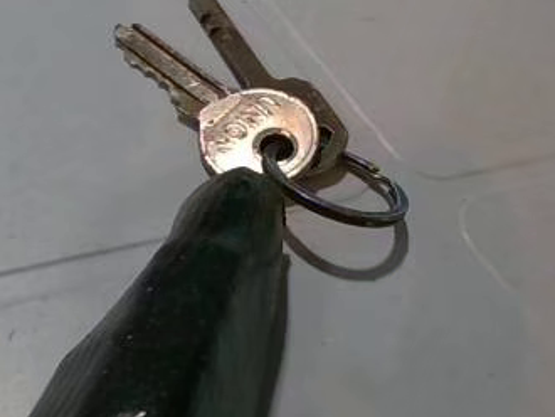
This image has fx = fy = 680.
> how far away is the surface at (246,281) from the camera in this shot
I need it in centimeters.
About 8 cm from the camera.
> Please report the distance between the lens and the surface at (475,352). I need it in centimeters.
Somewhere near 11 cm.
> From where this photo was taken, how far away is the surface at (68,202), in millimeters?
Depth: 114 mm.
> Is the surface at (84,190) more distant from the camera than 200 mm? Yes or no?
no
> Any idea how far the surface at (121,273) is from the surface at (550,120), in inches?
About 4 in, straight-line.
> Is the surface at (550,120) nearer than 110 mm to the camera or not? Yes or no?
no
